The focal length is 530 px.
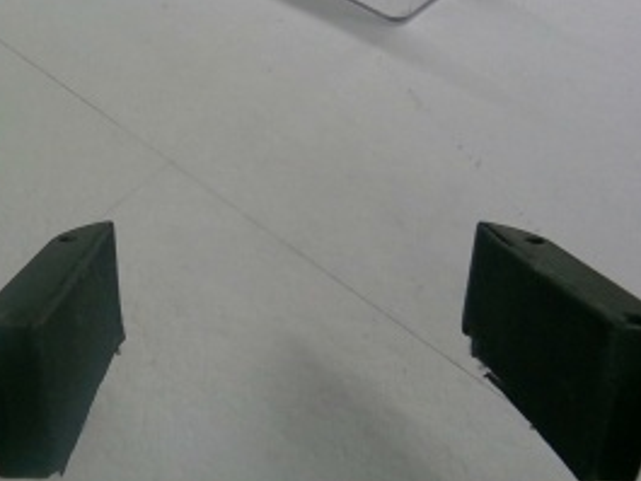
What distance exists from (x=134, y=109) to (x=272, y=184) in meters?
0.063

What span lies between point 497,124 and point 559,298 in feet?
0.464

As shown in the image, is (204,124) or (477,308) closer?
(477,308)

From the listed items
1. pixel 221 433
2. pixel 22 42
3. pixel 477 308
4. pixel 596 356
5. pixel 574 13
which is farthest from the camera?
pixel 574 13

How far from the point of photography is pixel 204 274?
15.8 cm

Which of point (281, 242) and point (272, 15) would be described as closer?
point (281, 242)

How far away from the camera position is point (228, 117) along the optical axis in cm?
19.4

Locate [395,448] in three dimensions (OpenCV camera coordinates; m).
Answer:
(0.018, 0.053, 0.139)

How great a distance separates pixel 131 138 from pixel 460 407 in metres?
0.138

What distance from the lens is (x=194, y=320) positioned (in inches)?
5.89

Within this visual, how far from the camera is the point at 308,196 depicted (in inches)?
7.02

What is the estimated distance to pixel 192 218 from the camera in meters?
0.168

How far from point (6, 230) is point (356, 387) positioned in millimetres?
119

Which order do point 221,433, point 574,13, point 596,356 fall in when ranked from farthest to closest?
point 574,13, point 221,433, point 596,356

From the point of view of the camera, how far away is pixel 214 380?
0.141 m

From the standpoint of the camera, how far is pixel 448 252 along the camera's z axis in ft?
0.569

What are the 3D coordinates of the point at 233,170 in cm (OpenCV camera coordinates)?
(-3.1, -2.5, 18.1)

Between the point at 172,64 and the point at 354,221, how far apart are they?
0.102 metres

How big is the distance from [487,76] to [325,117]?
7.2 centimetres

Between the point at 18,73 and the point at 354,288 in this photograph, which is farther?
the point at 18,73

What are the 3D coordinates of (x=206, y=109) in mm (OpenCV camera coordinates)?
(-43, -50, 195)

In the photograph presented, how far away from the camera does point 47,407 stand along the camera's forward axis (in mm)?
64

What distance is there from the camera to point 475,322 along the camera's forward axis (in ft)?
0.326
